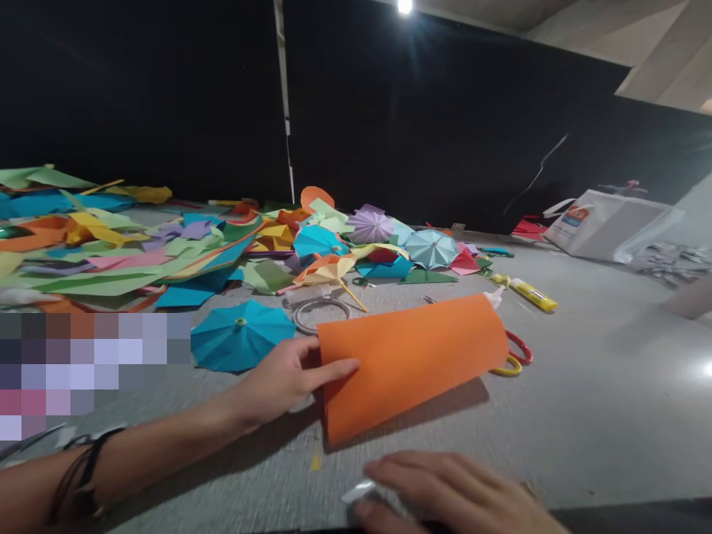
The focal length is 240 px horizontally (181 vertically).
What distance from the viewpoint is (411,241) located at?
1.879 feet

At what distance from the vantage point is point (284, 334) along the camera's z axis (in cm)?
34.4

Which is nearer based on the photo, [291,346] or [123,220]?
[291,346]

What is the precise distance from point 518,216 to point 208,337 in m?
1.007

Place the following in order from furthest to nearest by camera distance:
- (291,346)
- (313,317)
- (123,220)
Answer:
(123,220) > (313,317) > (291,346)

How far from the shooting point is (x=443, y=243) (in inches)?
22.11

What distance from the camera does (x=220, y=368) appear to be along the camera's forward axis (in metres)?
0.304

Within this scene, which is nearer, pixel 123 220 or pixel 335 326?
pixel 335 326

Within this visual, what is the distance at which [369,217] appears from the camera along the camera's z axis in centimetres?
57.9

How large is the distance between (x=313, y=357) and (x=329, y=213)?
0.445m

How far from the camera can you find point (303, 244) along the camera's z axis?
439mm

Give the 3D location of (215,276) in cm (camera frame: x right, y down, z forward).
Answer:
(-23.2, 2.0, 43.8)

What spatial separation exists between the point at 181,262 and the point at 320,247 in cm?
25.7

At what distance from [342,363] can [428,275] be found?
1.147 feet

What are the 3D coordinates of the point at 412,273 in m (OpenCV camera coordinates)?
(0.131, 0.020, 0.536)

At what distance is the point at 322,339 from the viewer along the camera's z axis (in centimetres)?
27.5

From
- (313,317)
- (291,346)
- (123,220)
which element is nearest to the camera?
(291,346)

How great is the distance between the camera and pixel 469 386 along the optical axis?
29.3cm

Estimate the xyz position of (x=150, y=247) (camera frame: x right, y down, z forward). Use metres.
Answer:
(-0.415, -0.055, 0.550)

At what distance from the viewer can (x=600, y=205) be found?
0.657 meters

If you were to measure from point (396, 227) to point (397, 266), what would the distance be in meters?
0.235

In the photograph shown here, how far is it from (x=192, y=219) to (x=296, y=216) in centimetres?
26.6

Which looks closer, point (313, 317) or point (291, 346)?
point (291, 346)
